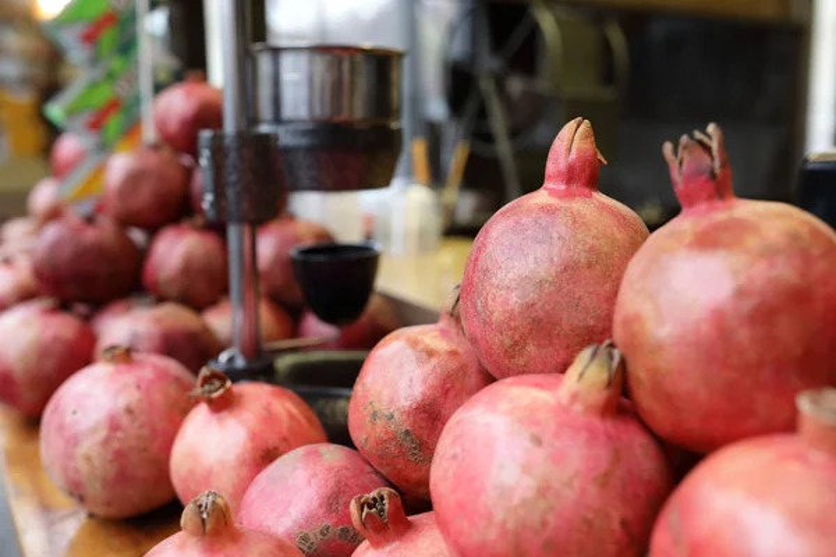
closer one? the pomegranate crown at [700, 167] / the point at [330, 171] The pomegranate crown at [700, 167]
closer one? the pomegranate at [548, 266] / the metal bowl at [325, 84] The pomegranate
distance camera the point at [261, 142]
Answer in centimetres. About 90.8 cm
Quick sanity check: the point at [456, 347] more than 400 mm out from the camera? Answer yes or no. Yes
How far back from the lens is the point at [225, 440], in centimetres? About 75.8 cm
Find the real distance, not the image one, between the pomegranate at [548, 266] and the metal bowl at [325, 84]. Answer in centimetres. About 38.3 cm
